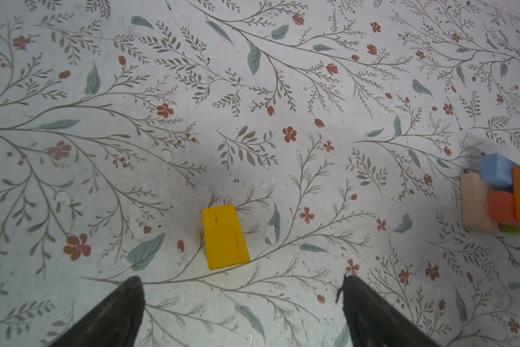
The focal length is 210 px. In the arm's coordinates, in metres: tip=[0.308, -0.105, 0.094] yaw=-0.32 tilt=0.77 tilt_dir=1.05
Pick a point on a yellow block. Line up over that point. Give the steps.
Yellow block: pixel (225, 237)
Spot straight below the gripper: (229, 270)
Offset right in the image ≈ -0.001 m
Offset up in the image ≈ 0.020 m
Image right, in the arm's axes = (cos(yaw), sin(yaw)) = (cos(-0.32), sin(-0.32)) = (0.949, -0.315)
Image up, in the arm's axes = (-sin(yaw), cos(yaw)) = (0.315, 0.949)
Move = offset right × image right + offset up × image up = -0.001 × (0.949, -0.315) + 0.020 × (0.315, 0.949) = (0.005, 0.019) m
Goal = tip + move = (0.308, -0.105) + (0.005, 0.019) = (0.313, -0.086) m
Length of the move = √(0.005² + 0.019²) = 0.01965 m
Lined up before the move (within 0.02 m)? 0.01965 < 0.02, so yes
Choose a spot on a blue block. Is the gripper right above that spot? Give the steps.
Blue block: pixel (496, 171)
Spot straight below the gripper: (229, 270)
Offset right in the image ≈ 0.297 m
Offset up in the image ≈ 0.080 m
Image right, in the arm's axes = (cos(yaw), sin(yaw)) = (cos(-0.32), sin(-0.32)) = (0.949, -0.315)
Image up, in the arm's axes = (-sin(yaw), cos(yaw)) = (0.315, 0.949)
Move = offset right × image right + offset up × image up = 0.297 × (0.949, -0.315) + 0.080 × (0.315, 0.949) = (0.307, -0.018) m
Goal = tip + move = (0.308, -0.105) + (0.307, -0.018) = (0.615, -0.123) m
Length of the move = √(0.307² + (-0.018)²) = 0.308 m
Lined up (within 0.02 m)? 0.308 ≥ 0.02, so no
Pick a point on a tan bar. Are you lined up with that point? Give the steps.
Tan bar: pixel (474, 202)
Spot straight below the gripper: (229, 270)
Offset right in the image ≈ 0.278 m
Offset up in the image ≈ 0.050 m
Image right, in the arm's axes = (cos(yaw), sin(yaw)) = (cos(-0.32), sin(-0.32)) = (0.949, -0.315)
Image up, in the arm's axes = (-sin(yaw), cos(yaw)) = (0.315, 0.949)
Move = offset right × image right + offset up × image up = 0.278 × (0.949, -0.315) + 0.050 × (0.315, 0.949) = (0.280, -0.040) m
Goal = tip + move = (0.308, -0.105) + (0.280, -0.040) = (0.588, -0.145) m
Length of the move = √(0.280² + (-0.040)²) = 0.283 m
Lined up (within 0.02 m)? 0.283 ≥ 0.02, so no
